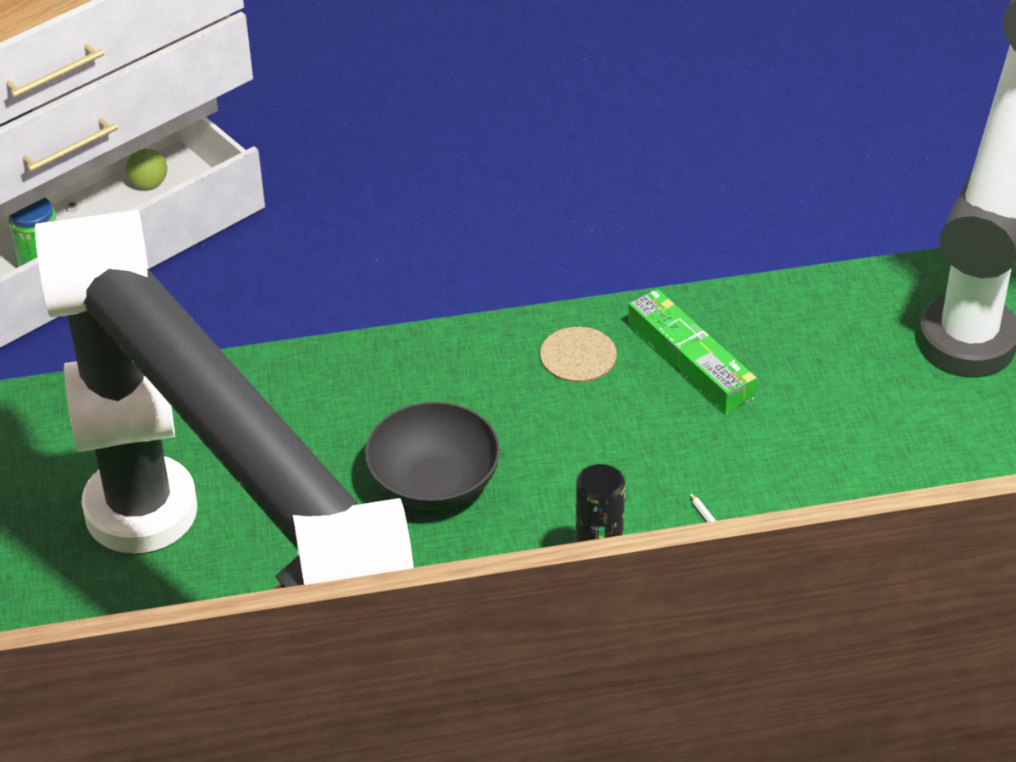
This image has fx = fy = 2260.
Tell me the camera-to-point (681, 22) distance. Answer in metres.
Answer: 4.4 m
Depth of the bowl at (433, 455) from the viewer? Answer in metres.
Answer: 2.7 m
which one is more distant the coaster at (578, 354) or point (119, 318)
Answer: The coaster at (578, 354)
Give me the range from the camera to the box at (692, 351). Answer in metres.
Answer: 2.7 m
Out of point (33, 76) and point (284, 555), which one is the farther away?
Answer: Point (33, 76)
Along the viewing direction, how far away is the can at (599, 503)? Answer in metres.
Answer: 2.4 m
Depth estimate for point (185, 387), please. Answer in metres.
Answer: 2.3 m
